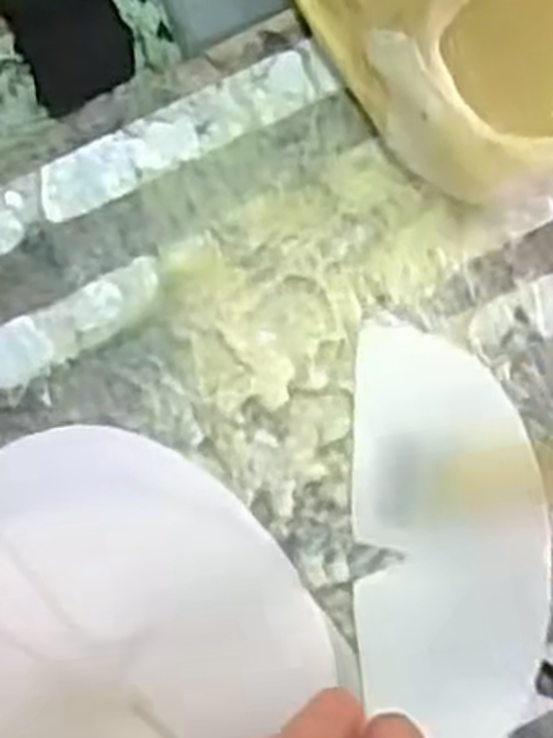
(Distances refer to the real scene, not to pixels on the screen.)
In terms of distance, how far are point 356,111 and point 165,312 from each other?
3.69 inches

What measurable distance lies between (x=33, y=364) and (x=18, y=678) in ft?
0.33

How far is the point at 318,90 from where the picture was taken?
388mm

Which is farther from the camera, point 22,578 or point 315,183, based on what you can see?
point 315,183

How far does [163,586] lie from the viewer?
365mm

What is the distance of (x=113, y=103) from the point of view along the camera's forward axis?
1.238 ft

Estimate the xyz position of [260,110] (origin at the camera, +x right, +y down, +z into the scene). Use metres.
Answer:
(-0.006, -0.087, 0.384)

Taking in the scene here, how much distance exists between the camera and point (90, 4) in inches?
16.31

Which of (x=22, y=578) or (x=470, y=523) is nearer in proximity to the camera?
(x=22, y=578)

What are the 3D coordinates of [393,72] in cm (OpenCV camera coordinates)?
(3.6, -9.1, 35.6)

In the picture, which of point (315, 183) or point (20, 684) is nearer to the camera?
point (20, 684)

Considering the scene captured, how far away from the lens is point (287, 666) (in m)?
0.38

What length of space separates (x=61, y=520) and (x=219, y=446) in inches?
2.30

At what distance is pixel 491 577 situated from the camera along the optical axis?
385mm

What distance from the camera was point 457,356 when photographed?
1.269 ft

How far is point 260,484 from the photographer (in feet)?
1.24

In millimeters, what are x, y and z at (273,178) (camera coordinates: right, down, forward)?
(-1, -64, 383)

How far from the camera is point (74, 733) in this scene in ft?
1.17

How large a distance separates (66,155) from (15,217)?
0.03 metres

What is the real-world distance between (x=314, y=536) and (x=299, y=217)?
0.348 ft

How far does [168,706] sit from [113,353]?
0.12 meters
